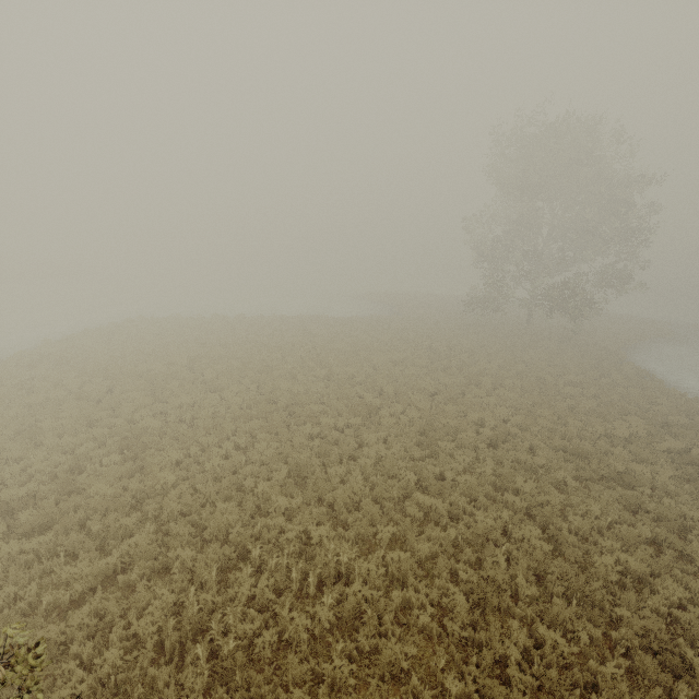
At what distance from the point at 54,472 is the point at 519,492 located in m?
14.5

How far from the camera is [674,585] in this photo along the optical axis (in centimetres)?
790

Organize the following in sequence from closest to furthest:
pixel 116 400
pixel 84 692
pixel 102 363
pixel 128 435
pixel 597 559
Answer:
pixel 84 692, pixel 597 559, pixel 128 435, pixel 116 400, pixel 102 363

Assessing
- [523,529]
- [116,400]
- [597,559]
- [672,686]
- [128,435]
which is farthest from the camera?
[116,400]

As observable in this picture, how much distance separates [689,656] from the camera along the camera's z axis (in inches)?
253

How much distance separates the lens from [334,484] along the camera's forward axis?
11.0m

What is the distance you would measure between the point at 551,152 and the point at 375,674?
32.1 m

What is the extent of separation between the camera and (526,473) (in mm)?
11898

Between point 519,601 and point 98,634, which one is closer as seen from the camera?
point 98,634

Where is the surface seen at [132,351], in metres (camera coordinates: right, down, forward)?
(-12.69, 0.10, 20.45)

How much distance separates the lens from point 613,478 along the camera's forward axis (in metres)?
12.4

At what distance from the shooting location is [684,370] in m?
25.2

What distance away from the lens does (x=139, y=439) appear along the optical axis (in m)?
12.8

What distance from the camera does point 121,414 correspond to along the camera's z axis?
1436 cm

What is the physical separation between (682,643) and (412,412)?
31.5 feet

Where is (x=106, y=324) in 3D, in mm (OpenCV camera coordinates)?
(-19653, -1987, 28266)

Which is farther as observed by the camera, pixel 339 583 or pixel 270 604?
pixel 339 583

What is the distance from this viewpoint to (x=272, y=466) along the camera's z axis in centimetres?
1155

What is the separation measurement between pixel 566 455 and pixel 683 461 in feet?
14.5

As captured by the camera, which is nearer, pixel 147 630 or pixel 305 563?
pixel 147 630

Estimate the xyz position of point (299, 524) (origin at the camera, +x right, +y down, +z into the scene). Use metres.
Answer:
(-1.35, 4.75, 9.47)
